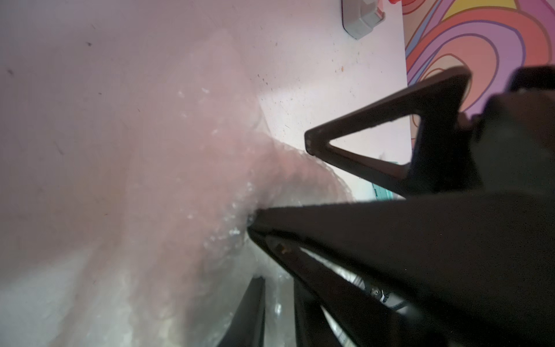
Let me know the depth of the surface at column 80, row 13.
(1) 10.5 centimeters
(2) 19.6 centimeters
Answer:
1
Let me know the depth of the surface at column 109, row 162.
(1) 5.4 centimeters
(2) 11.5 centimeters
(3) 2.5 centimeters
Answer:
2
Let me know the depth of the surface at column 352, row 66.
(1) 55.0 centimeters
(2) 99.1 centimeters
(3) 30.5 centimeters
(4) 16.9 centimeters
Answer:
3
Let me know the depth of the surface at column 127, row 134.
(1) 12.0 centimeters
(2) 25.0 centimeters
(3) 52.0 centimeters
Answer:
1
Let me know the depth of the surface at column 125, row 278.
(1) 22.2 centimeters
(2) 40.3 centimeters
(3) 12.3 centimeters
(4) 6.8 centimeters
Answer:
3
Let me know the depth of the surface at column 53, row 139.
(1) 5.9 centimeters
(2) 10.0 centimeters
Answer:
2
